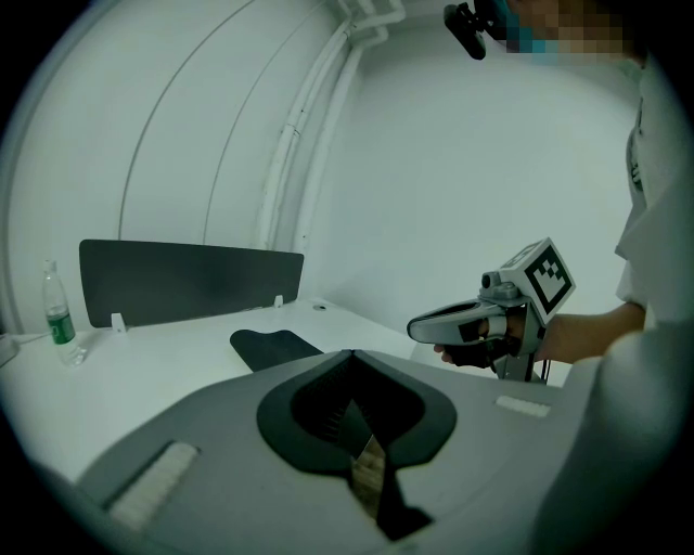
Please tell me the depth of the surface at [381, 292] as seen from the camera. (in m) 0.800 m.
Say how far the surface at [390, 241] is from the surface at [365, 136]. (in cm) 68.4 cm.
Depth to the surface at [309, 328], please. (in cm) 59.8 cm.
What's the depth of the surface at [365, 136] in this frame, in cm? 80.9 cm.
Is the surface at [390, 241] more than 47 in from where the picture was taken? No.
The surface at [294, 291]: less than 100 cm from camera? Yes.
